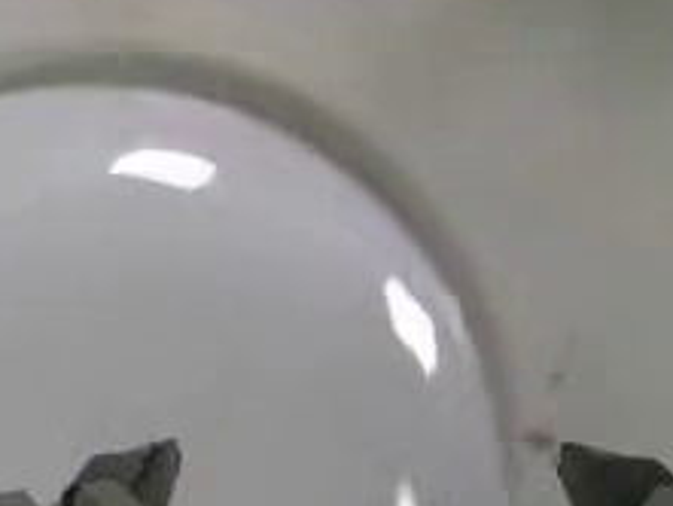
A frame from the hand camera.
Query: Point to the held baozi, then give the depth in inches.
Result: This photo doesn't show any held baozi.
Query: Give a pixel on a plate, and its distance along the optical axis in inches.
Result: 41,364, 14.6in
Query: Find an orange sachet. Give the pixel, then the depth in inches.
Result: I'd need a view that shows the orange sachet, and this one doesn't.
